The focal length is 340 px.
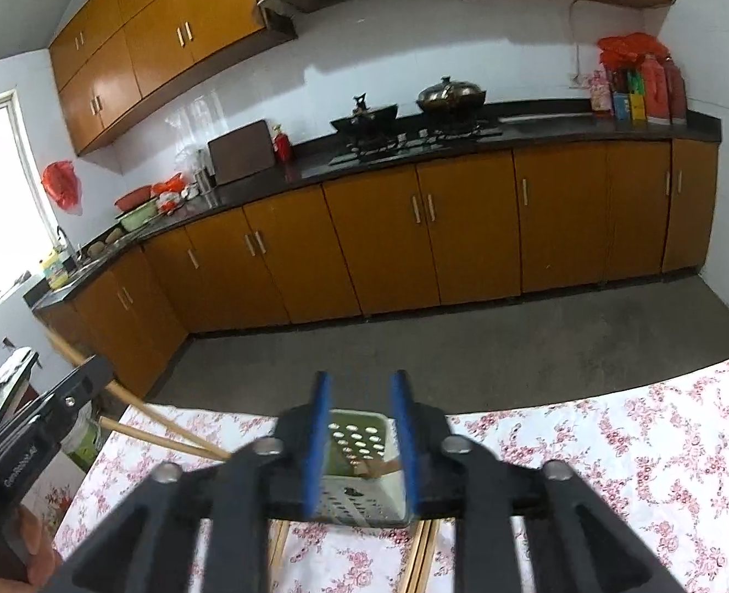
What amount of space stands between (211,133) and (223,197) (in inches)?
23.30

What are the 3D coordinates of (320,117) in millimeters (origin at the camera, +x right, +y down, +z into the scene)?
(-237, -961, 1630)

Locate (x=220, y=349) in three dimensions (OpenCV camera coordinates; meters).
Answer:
(-0.841, 0.308, 1.826)

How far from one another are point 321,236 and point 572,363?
1.150m

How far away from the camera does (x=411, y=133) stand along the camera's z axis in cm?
133.0

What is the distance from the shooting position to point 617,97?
1.116 meters

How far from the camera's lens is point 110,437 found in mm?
483

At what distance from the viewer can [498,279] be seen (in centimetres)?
140.8

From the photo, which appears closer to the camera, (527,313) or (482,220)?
(482,220)

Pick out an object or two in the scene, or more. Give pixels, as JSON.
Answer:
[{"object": "holder", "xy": [357, 464]}]

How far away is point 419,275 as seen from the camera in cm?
145.5

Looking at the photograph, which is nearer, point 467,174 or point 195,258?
point 467,174

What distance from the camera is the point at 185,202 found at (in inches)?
73.27

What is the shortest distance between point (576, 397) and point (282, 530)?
1.075 meters

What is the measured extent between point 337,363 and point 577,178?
1.295m

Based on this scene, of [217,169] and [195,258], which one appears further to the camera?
[217,169]

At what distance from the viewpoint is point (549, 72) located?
126.5 cm

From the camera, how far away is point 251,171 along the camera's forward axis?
177.7 cm
